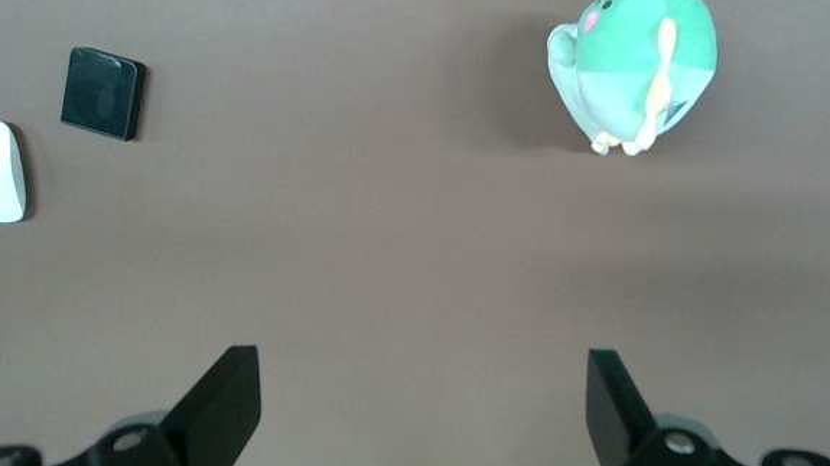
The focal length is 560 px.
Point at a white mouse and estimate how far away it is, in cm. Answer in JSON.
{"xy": [10, 163], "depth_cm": 59.1}
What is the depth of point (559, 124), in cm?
57.8
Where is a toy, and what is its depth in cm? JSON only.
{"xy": [632, 64], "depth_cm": 39.6}
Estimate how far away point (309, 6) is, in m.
0.57
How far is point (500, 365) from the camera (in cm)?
62.4
